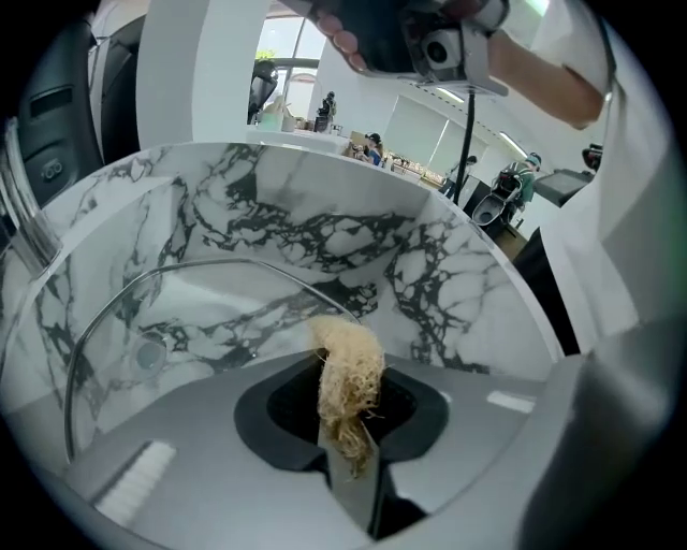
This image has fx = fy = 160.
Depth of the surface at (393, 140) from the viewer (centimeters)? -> Maybe 346.1 centimeters.
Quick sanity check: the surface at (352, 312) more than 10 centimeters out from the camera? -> Yep
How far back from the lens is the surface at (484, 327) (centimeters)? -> About 6.8 centimeters.
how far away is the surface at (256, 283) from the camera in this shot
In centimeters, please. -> Looks like 21.5 centimeters.
